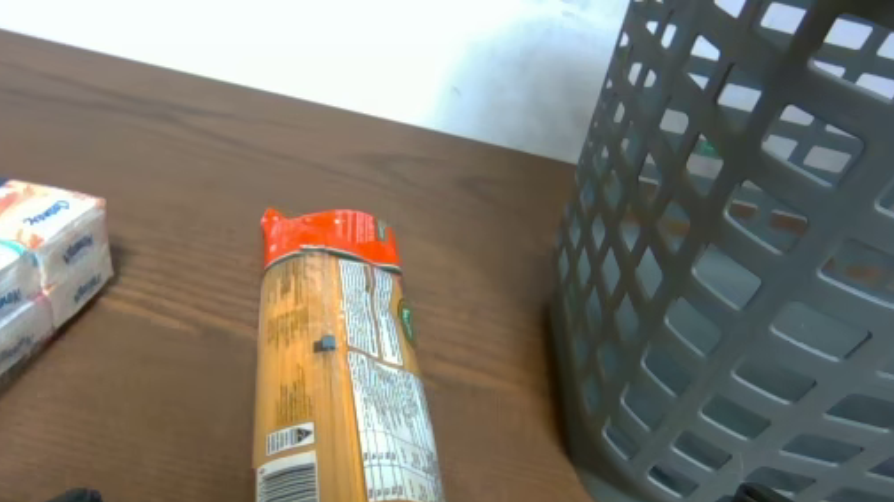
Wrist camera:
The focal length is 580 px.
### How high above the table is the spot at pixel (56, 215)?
57 mm

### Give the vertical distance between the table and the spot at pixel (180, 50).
17 mm

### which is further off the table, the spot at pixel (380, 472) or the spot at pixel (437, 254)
the spot at pixel (380, 472)

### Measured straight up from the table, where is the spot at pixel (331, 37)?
62 mm

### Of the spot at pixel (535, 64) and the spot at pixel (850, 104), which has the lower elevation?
the spot at pixel (535, 64)

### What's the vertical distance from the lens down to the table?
231 mm

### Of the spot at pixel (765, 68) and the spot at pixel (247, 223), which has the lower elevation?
the spot at pixel (247, 223)

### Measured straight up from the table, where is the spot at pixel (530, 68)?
78 mm

